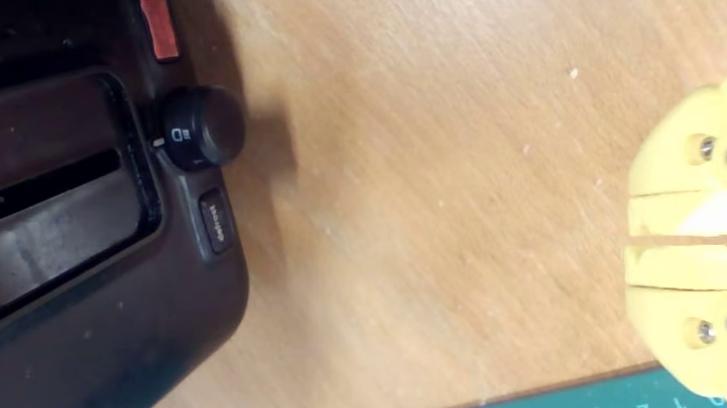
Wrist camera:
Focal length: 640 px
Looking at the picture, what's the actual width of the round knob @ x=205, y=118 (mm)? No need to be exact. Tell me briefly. Close to 38 mm.
